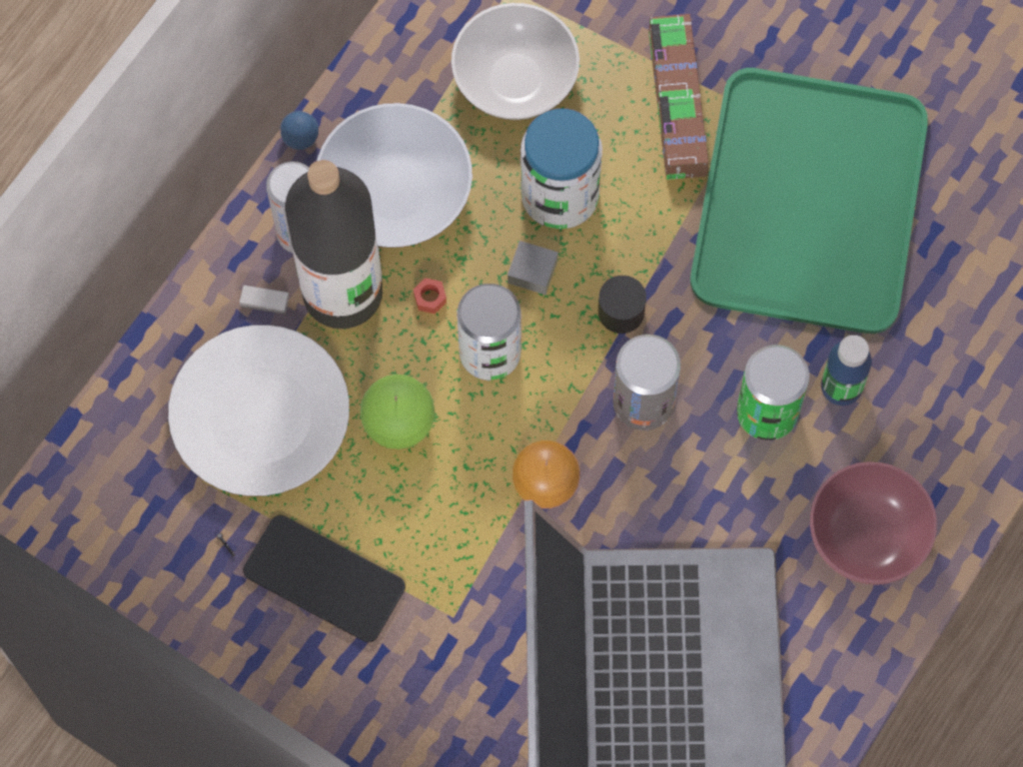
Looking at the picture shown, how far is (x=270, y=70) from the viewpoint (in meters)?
3.19

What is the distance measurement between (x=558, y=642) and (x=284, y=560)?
1.062ft

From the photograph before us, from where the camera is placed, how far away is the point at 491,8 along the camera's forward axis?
9.938ft

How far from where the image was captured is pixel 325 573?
112.01 inches

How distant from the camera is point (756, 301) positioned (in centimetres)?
295.3

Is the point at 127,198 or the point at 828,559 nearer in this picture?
the point at 828,559

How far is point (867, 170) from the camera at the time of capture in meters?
3.00

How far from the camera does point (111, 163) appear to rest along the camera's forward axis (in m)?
2.91

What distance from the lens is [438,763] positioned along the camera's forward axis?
2.79 meters

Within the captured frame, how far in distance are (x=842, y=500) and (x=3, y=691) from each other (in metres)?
1.29

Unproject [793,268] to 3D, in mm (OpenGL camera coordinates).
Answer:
(307, 126, -2966)

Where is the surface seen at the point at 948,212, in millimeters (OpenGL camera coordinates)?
(480, 188, -2991)

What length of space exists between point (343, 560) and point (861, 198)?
0.70 meters

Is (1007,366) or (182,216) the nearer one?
(1007,366)

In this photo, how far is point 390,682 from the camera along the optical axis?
2.81m

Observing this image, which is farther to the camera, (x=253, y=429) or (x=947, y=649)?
(x=947, y=649)

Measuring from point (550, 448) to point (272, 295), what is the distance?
359mm

